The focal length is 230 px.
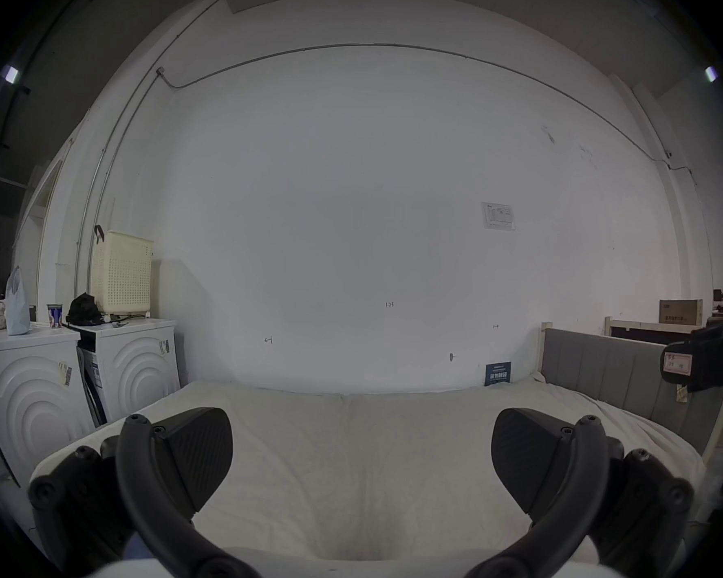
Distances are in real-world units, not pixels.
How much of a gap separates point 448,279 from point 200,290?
1.43 m

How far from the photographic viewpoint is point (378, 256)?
1182mm

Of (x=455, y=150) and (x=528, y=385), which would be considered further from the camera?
(x=455, y=150)

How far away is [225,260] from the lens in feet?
3.92

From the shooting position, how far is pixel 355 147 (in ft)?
3.97

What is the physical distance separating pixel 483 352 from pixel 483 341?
60 millimetres

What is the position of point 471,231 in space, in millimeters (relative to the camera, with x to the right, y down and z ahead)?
(613, -326, 1185)

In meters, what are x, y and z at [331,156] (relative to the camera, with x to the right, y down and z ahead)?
(-0.174, -0.773, 1.209)

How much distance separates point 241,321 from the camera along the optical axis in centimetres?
117.4

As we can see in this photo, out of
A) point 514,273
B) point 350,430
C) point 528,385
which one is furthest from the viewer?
point 514,273

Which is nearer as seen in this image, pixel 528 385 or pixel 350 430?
pixel 350 430

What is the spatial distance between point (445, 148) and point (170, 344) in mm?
2003

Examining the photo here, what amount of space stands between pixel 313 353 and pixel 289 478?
28.60 inches

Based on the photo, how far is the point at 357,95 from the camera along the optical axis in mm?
1225

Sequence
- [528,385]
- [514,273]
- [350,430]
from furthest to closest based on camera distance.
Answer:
[514,273] > [528,385] > [350,430]

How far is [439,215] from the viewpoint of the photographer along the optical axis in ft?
3.90

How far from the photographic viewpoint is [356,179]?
3.944 ft

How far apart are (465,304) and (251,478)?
1.19 m

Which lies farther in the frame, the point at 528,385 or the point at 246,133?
the point at 246,133

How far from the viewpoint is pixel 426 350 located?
3.783 feet

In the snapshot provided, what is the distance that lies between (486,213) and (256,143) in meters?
1.50

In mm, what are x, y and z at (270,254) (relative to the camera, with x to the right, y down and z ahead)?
(-490, -190, 1190)

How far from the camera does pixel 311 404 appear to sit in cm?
93.2
